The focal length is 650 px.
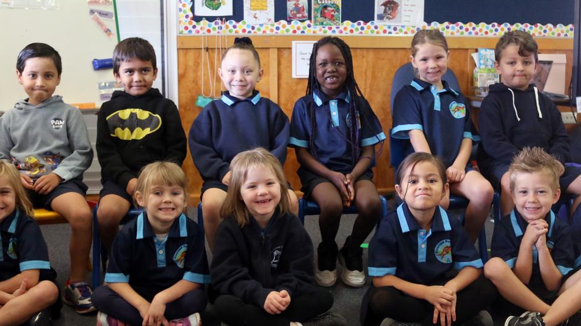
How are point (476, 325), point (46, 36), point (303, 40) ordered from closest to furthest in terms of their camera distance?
point (476, 325) < point (46, 36) < point (303, 40)

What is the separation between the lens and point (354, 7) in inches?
147

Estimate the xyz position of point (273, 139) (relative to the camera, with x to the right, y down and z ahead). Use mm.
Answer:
(-66, -91, 2570)

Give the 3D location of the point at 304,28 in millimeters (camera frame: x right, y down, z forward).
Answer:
(78, -762, 3690)

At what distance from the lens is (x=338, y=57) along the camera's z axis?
2.60 metres

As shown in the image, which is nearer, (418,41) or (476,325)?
(476,325)

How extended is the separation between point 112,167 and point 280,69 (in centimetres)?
156

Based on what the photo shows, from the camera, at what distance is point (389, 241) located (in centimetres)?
201

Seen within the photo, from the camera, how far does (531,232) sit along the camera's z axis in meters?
1.98

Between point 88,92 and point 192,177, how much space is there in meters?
0.82

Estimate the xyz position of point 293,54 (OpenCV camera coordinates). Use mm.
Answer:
(19, -617, 3704)

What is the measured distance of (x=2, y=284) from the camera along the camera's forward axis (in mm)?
2002

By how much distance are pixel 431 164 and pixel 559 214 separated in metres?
0.77

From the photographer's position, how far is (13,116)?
2.51m

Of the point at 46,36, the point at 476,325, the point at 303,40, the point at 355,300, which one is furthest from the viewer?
the point at 303,40

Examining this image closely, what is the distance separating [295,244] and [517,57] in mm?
1312

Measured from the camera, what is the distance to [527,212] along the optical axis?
2037mm

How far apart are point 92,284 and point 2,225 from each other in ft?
1.40

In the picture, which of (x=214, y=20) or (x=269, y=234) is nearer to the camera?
(x=269, y=234)

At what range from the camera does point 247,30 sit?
3.64m

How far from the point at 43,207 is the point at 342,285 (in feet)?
3.74

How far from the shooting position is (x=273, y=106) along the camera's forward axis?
8.49 feet

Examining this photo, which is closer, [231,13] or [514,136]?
[514,136]
